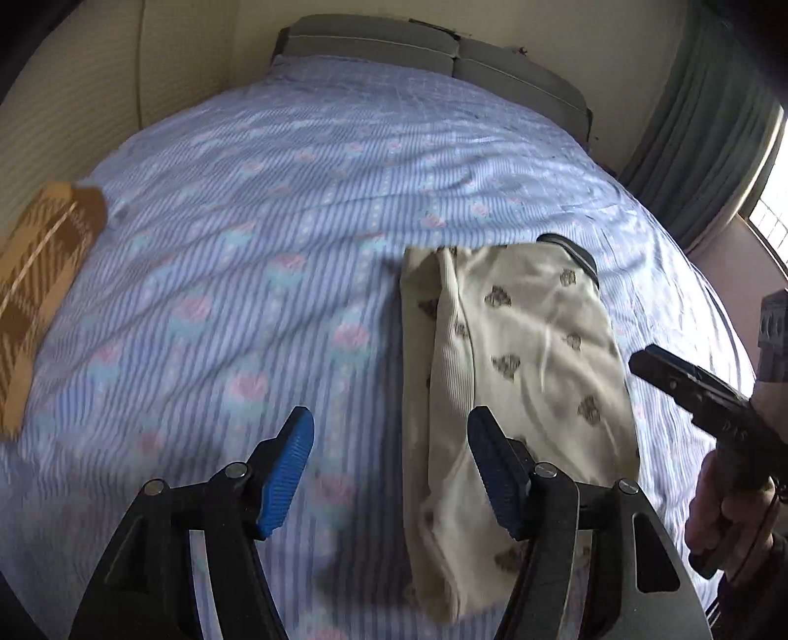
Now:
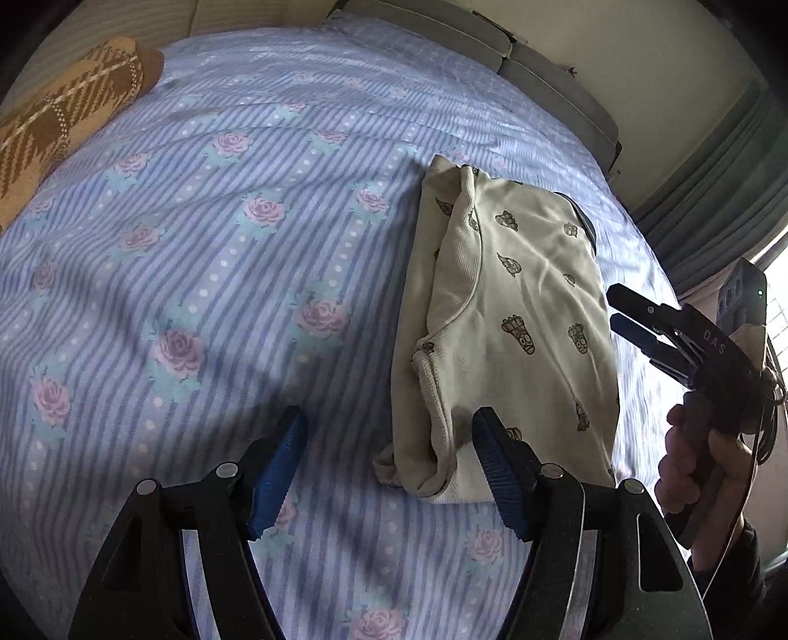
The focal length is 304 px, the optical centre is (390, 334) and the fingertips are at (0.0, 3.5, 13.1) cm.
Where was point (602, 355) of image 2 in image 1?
[617, 419]
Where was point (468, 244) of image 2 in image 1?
[458, 366]
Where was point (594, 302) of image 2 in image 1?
[604, 355]
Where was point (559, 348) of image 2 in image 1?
[569, 438]
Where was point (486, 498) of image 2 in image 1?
[498, 598]
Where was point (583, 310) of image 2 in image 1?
[593, 377]
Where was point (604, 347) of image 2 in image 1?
[618, 410]
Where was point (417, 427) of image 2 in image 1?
[431, 581]
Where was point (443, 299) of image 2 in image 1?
[439, 452]
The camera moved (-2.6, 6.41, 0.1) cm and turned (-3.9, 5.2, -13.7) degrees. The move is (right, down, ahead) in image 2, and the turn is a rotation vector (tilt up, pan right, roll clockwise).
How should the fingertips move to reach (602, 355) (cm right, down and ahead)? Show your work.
Match in image 1: (617, 419)
Lens distortion: too large to triangulate
Depth by eye ≈ 17.4 cm
Right of the camera ≈ 14.8 cm
Down from the camera ≈ 1.5 cm
Offset = (right, down, depth) − fingertips = (14.8, 1.5, 17.4) − (0.0, 3.5, 13.1) = (14.8, -2.0, 4.3) cm
Would closing now pinch that exact spot? no
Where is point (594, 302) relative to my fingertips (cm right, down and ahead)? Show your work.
Match in image 1: (604, 355)
Lens distortion: too large to triangulate
Depth by eye ≈ 19.9 cm
Right of the camera ≈ 16.1 cm
Down from the camera ≈ -2.6 cm
Offset = (right, down, depth) − fingertips = (16.1, -2.6, 19.9) − (0.0, 3.5, 13.1) = (16.1, -6.1, 6.8) cm
Would closing now pinch that exact spot? no
